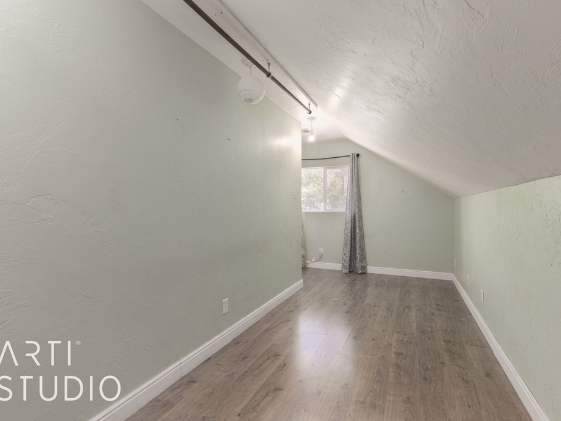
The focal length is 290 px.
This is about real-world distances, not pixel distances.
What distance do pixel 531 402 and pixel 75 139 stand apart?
8.58ft

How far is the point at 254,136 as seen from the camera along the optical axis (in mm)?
2805

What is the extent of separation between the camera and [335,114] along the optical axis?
3059 mm

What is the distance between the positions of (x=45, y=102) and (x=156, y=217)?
759 mm

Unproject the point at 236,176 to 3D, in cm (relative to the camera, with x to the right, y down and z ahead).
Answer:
(-38, -30, 254)

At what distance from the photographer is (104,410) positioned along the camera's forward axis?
4.77ft

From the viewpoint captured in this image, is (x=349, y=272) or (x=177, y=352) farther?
(x=349, y=272)

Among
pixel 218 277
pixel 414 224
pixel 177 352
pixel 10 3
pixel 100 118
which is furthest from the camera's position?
pixel 414 224

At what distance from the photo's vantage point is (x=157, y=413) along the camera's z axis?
5.21ft

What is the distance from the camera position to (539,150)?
107 centimetres

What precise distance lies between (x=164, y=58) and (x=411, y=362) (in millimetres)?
2650

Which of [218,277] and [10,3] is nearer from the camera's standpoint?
[10,3]

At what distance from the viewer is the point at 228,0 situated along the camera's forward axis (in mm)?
1526

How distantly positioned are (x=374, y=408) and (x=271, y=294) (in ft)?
5.55

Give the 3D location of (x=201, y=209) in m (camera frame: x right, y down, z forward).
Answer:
(-0.58, -0.01, 2.11)

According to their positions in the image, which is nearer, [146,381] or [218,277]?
[146,381]

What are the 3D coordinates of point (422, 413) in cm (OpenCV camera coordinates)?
(77, 110, 154)

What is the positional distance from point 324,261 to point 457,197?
2371mm

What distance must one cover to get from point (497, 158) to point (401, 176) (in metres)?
3.35

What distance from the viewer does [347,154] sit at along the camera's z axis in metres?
5.04

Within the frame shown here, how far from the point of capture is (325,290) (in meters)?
3.89

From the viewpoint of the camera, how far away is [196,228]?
2072 millimetres

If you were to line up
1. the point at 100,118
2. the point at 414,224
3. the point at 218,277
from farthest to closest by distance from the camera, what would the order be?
the point at 414,224 → the point at 218,277 → the point at 100,118
